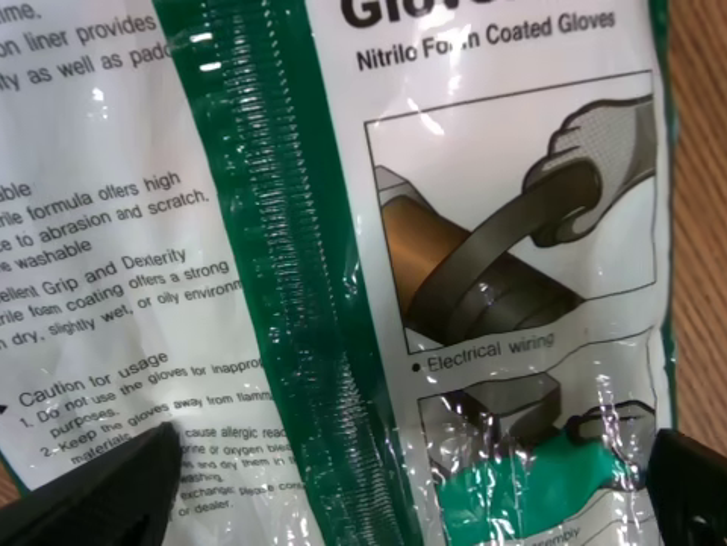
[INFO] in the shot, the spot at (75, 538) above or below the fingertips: Below.
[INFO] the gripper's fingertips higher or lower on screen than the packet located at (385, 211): Lower.
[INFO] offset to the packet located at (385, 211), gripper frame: 0.004m left; 0.046m up; 0.006m forward.
